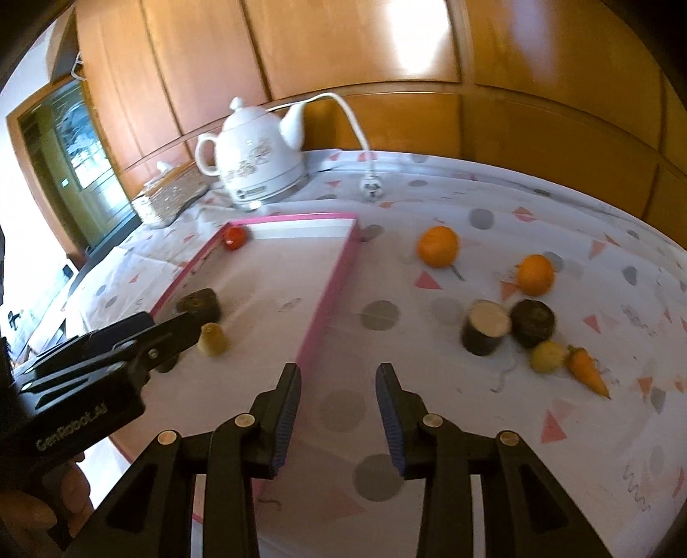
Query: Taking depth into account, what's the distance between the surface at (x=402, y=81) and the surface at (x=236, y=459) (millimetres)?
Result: 485 millimetres
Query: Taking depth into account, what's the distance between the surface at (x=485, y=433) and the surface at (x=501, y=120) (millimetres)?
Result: 419 millimetres
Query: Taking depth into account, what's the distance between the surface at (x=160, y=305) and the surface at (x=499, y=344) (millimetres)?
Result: 326 millimetres
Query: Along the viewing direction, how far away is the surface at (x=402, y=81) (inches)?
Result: 12.2 inches
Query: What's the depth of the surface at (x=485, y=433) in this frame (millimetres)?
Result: 135 millimetres
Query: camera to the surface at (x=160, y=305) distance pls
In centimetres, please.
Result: 24.2 centimetres
